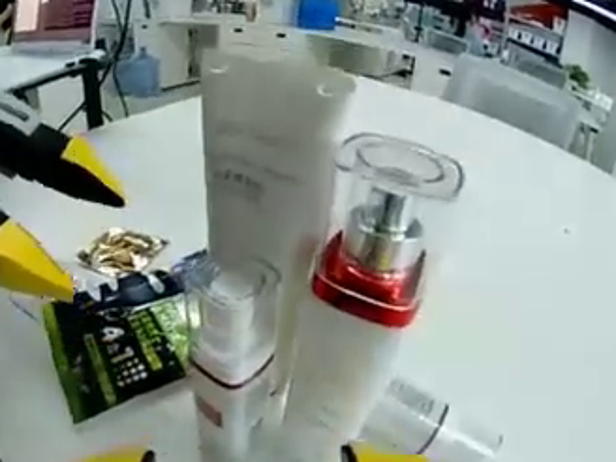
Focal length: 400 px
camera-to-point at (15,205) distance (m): 0.36
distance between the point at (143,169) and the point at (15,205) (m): 0.16
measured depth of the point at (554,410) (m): 0.23
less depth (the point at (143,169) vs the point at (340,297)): point at (340,297)
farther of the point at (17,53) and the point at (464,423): point at (17,53)
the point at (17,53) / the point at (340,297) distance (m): 0.80
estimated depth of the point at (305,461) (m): 0.18
